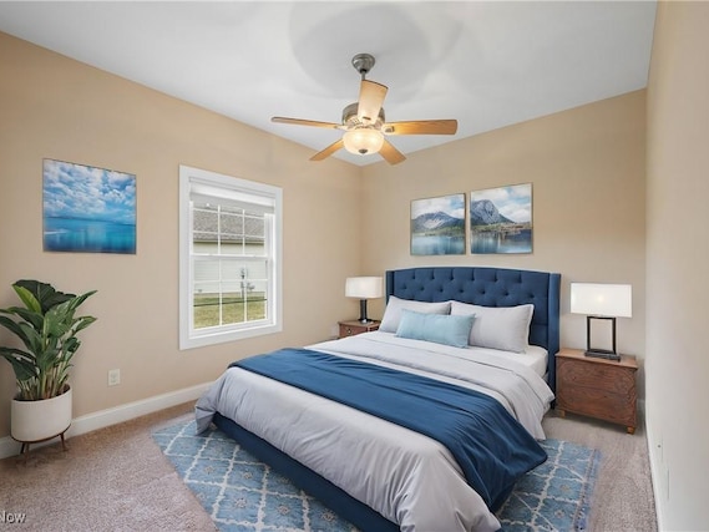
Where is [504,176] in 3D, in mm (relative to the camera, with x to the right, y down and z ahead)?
(1566, -939, 3702)

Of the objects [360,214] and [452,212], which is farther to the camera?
[360,214]

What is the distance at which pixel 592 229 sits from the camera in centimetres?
319

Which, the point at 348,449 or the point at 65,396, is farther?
the point at 65,396

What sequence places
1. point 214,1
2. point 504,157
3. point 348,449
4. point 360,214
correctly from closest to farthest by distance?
point 348,449, point 214,1, point 504,157, point 360,214

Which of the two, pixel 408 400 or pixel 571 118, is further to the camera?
pixel 571 118

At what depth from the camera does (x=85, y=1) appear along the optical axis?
6.80 feet

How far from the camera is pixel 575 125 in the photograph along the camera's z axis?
10.8 feet

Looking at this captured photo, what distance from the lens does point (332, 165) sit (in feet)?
15.3

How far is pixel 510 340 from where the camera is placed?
306cm

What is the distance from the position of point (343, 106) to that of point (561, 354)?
114 inches

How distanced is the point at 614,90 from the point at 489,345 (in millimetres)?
2398

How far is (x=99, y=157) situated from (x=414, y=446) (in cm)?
304

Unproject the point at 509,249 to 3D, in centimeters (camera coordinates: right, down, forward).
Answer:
(160, -17, 365)

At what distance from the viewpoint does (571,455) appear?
237 cm

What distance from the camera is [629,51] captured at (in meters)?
2.44

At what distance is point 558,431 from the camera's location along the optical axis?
2.73 m

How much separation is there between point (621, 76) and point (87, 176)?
165 inches

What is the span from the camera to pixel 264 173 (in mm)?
3898

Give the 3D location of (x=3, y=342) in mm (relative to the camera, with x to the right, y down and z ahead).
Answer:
(-2331, 504, 2352)

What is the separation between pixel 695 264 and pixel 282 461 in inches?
83.8

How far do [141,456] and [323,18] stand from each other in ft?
10.0

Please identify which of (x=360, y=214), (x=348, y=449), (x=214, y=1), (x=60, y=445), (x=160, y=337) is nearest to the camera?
(x=348, y=449)
